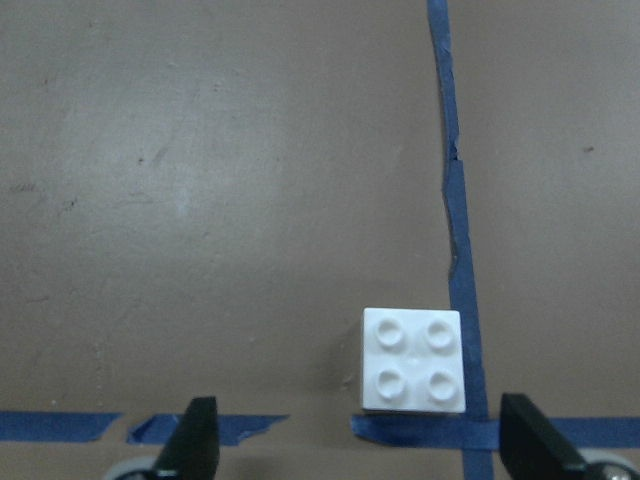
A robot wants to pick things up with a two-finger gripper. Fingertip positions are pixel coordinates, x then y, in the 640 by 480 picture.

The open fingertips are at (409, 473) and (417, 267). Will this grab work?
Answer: Yes

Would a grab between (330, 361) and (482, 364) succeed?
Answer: Yes

